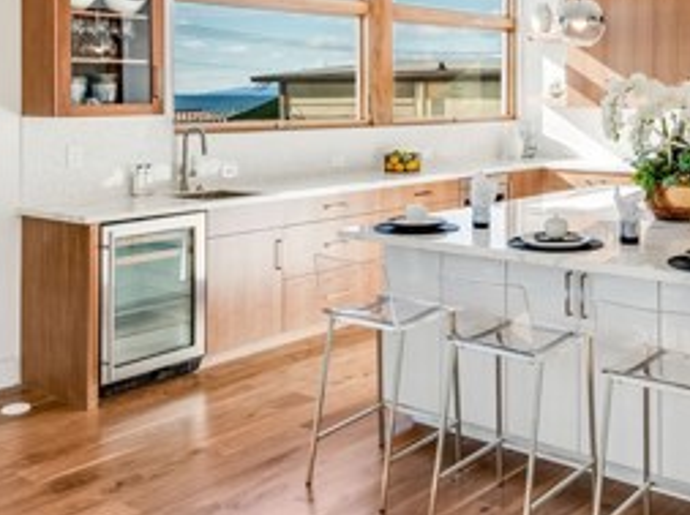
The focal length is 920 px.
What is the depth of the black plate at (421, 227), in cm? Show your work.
Edge pixels: (374, 227), (458, 228)
Actual size ≈ 33.9 cm
Size in pixels = √((458 - 374)² + (228 - 227)²) = 84 px
Depth = focal length × actual size / size in pixels = 920 × 33.9 / 84 = 371.3 cm
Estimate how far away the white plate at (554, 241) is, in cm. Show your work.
Edge pixels: (512, 241), (597, 241)
Actual size ≈ 31.0 cm
Size in pixels = 597 - 512 = 85 px
Depth = focal length × actual size / size in pixels = 920 × 31.0 / 85 = 335.5 cm
